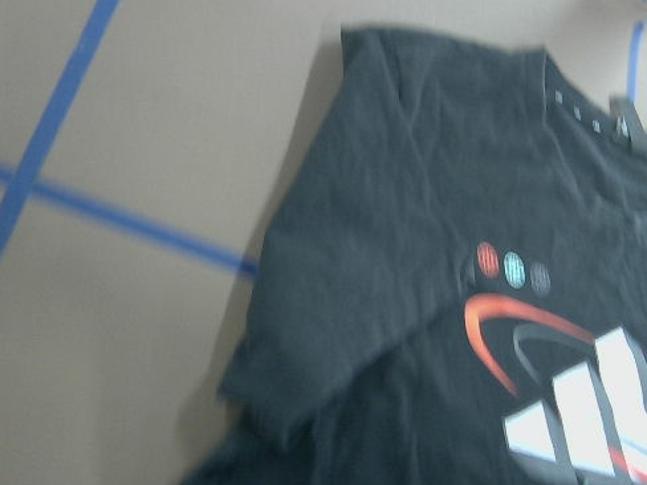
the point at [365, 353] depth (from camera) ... 34.5 cm.
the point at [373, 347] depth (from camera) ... 35.0 cm.
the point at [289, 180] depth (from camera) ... 36.9 cm.
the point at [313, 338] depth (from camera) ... 33.2 cm.
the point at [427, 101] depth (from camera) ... 42.0 cm.
